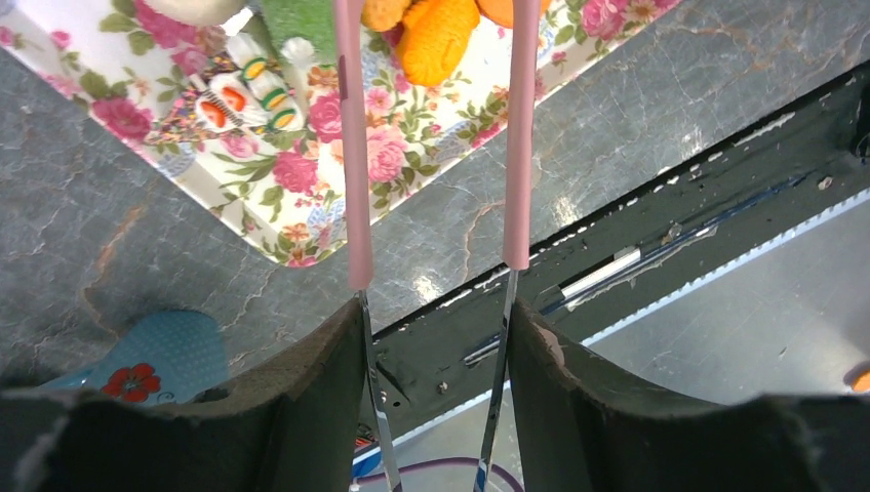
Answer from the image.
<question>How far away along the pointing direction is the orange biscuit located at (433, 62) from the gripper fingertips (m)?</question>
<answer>about 0.126 m</answer>
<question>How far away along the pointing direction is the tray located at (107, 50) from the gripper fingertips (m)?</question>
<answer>about 0.118 m</answer>
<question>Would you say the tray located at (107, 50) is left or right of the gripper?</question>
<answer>left</answer>
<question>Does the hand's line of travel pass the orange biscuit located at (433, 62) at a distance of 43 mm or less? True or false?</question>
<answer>true</answer>
